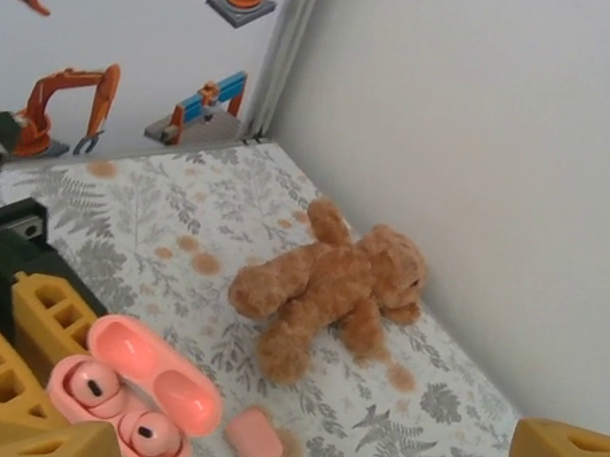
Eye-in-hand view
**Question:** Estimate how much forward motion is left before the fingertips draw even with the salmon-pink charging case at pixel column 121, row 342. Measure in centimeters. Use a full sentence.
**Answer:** The fingertips would draw level with the salmon-pink charging case at pixel column 121, row 342 after a forward move of 10 centimeters.

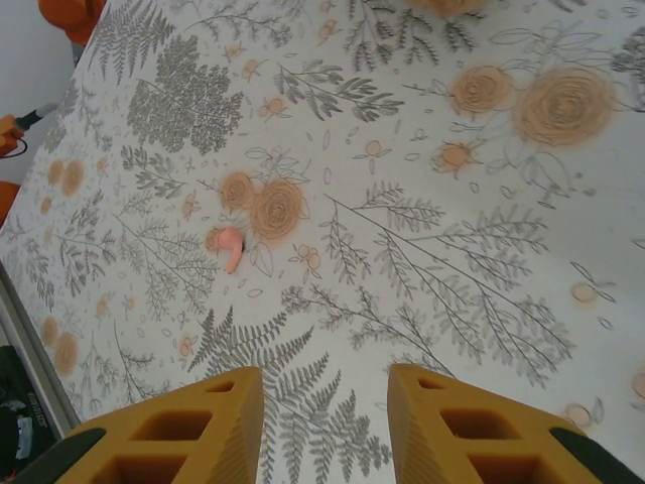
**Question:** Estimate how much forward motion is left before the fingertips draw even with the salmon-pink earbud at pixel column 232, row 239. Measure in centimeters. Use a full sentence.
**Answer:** The fingertips would draw level with the salmon-pink earbud at pixel column 232, row 239 after a forward move of 18 centimeters.

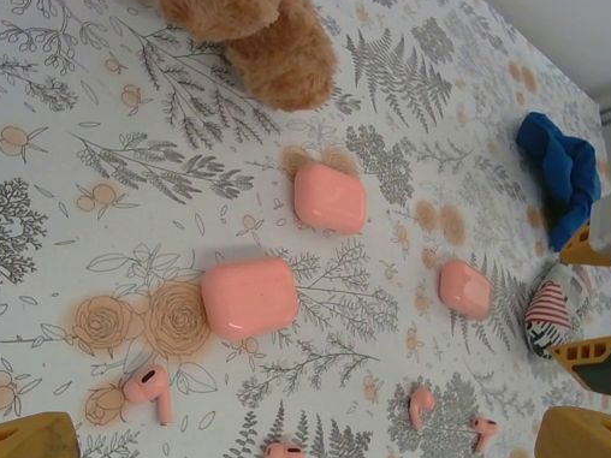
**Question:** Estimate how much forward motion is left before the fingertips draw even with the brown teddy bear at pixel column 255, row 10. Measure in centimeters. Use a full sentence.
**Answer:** The fingertips would draw level with the brown teddy bear at pixel column 255, row 10 after a forward move of 18 centimeters.

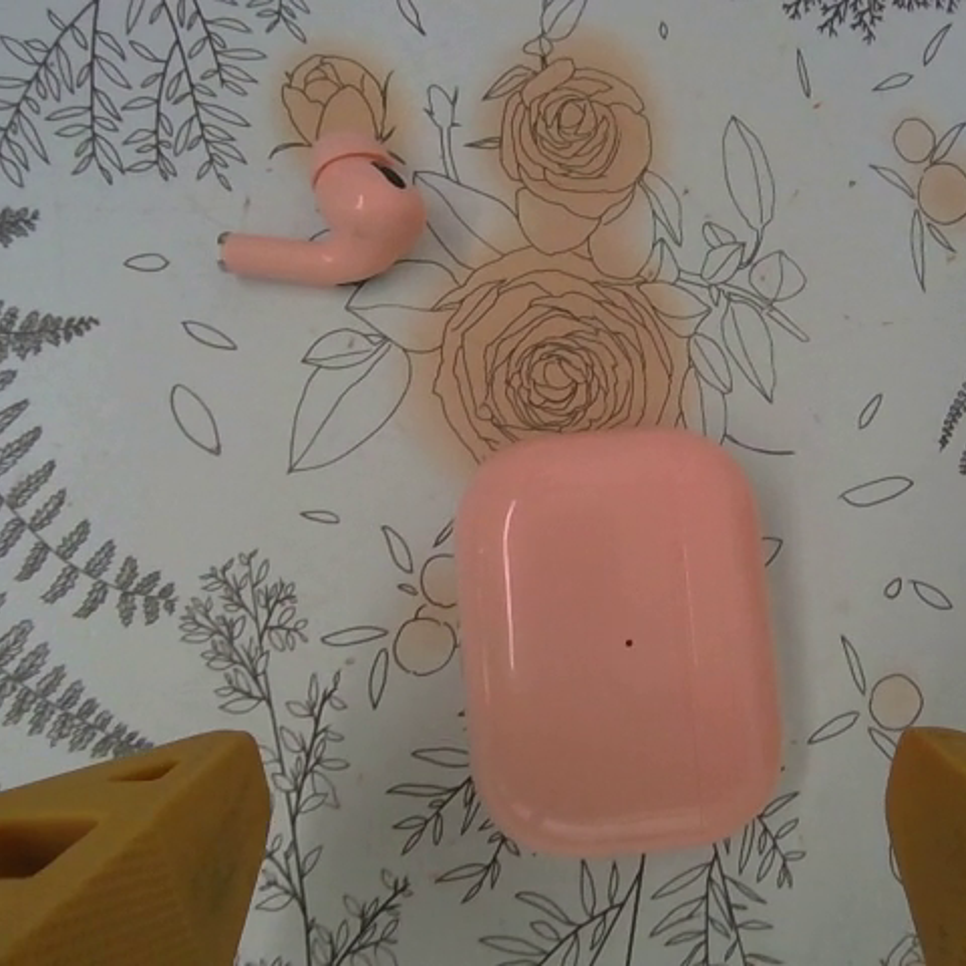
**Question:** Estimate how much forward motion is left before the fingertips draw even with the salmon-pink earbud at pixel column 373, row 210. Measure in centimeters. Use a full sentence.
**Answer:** The fingertips would draw level with the salmon-pink earbud at pixel column 373, row 210 after a forward move of 5 centimeters.

